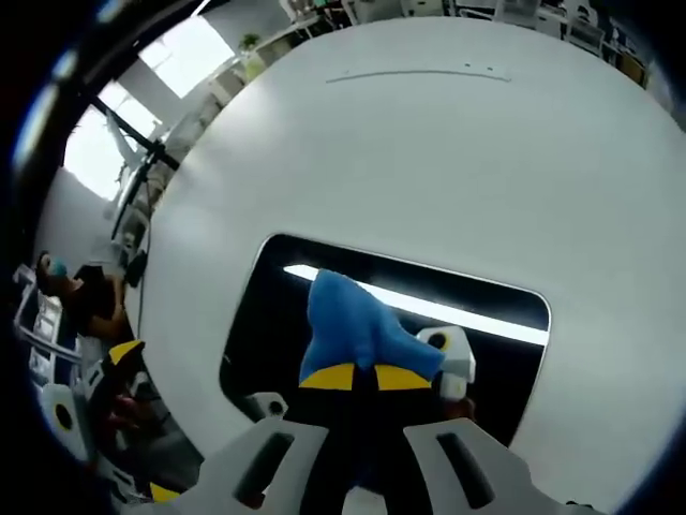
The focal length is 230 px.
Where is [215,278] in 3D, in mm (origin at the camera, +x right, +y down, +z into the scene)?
(-154, 17, 216)

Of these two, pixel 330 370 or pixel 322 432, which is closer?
pixel 322 432

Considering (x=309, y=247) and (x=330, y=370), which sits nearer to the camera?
(x=330, y=370)

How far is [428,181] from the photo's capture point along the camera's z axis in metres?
0.165

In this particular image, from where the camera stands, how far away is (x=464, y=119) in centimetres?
17.6

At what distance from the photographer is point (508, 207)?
0.445ft

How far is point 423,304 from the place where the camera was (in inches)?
5.17

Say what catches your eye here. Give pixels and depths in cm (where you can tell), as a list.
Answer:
- blue cleaning cloth (349, 332): 11.5 cm
- round white table (429, 141): 18.0 cm
- flat rectangular mirror (267, 322)

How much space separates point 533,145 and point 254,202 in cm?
29.9

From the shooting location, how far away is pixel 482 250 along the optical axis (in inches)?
5.28

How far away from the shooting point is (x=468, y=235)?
141 millimetres

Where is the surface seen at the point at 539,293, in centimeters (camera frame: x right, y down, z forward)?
(11.9, 2.0, 10.9)

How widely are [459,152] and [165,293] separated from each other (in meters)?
0.422

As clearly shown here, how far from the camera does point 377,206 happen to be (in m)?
0.173

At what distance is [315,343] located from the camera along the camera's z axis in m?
0.121

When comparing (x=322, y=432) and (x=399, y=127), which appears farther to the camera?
(x=399, y=127)

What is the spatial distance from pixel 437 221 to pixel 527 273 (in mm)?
74

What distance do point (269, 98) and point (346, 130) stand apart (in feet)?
1.020
